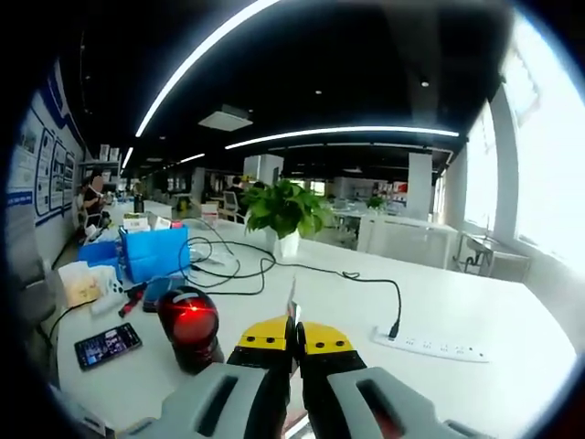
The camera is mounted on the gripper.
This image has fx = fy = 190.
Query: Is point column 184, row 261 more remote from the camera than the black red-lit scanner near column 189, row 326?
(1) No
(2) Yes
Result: (2)
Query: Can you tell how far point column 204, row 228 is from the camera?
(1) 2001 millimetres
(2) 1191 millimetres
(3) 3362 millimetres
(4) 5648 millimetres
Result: (2)
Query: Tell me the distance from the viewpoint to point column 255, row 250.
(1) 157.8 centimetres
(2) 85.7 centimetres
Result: (2)
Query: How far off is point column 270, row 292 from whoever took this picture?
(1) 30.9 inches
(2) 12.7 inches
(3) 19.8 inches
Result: (3)
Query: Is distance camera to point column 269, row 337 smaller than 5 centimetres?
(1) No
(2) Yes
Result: (1)
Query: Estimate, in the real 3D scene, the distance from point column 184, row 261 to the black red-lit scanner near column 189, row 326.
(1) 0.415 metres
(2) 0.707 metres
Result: (1)
